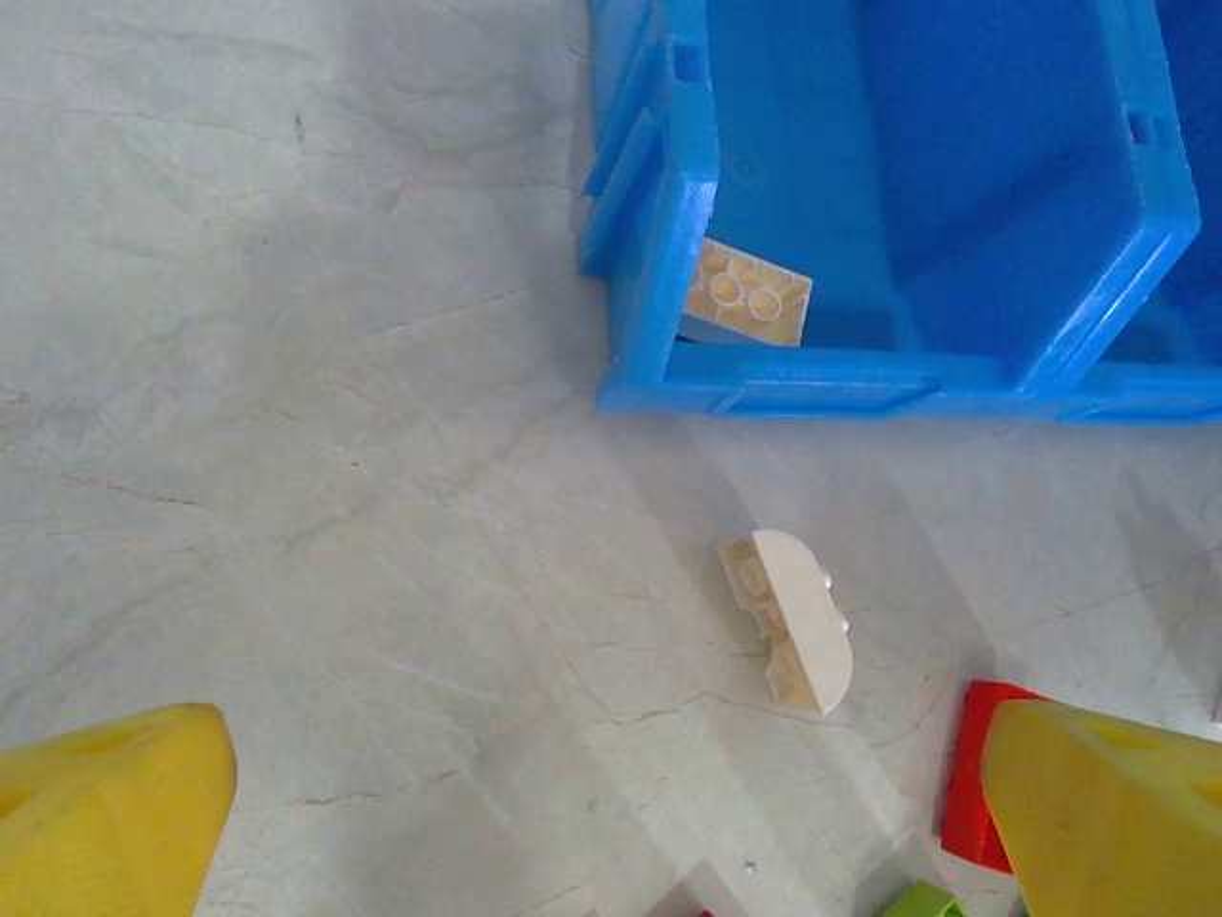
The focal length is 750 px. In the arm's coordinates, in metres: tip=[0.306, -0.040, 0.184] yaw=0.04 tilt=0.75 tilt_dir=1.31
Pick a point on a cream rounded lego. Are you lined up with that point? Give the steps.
Cream rounded lego: pixel (793, 616)
Where the gripper would land if lowered straight down: (471, 689)
Error right in the image: about 0.102 m
Error up in the image: about 0.023 m
Image right, in the arm's axes = (cos(yaw), sin(yaw)) = (cos(0.04), sin(0.04)) = (0.999, 0.040)
Image up, in the arm's axes = (-sin(yaw), cos(yaw)) = (-0.040, 0.999)
Move = error right * image right + error up * image up = 0.102 * (0.999, 0.040) + 0.023 * (-0.040, 0.999) = (0.101, 0.027) m
New position = tip + move = (0.306, -0.040) + (0.101, 0.027) = (0.407, -0.013) m
Distance to move = sqrt(0.101^2 + 0.027^2) = 0.105 m
Lined up (within 0.02 m)? 0.105 >= 0.02, so no
